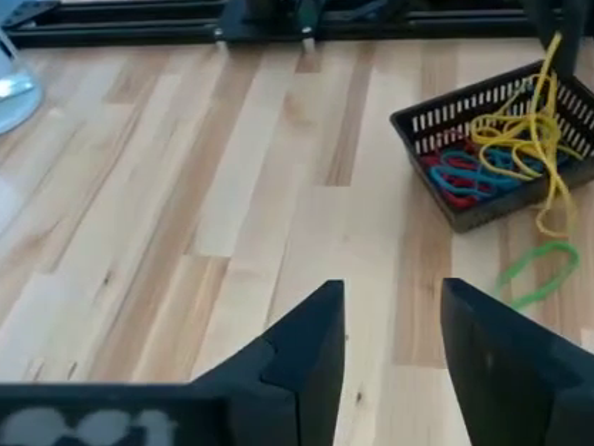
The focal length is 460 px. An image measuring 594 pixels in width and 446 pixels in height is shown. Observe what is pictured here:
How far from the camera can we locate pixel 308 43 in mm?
527

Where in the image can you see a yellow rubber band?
[544,94]

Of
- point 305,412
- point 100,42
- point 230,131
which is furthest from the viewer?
point 100,42

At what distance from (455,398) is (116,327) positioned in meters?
0.258

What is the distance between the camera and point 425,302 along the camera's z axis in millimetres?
328

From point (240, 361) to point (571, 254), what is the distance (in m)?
0.331

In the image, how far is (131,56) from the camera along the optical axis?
603 millimetres

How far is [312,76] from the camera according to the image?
0.507 meters

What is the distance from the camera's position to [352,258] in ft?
1.191

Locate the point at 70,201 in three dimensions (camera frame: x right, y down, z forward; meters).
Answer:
(-0.215, -0.021, 0.471)

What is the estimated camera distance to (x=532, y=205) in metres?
0.353

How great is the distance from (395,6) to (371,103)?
0.422ft

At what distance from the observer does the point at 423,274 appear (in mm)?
341

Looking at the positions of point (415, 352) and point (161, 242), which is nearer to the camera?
point (415, 352)

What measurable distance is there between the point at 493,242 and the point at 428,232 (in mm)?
51

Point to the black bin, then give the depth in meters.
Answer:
[514,138], 0.369 meters

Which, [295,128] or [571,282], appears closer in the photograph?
[571,282]

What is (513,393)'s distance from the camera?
67 millimetres

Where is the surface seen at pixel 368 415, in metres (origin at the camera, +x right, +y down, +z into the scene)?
(0.046, 0.124, 0.294)
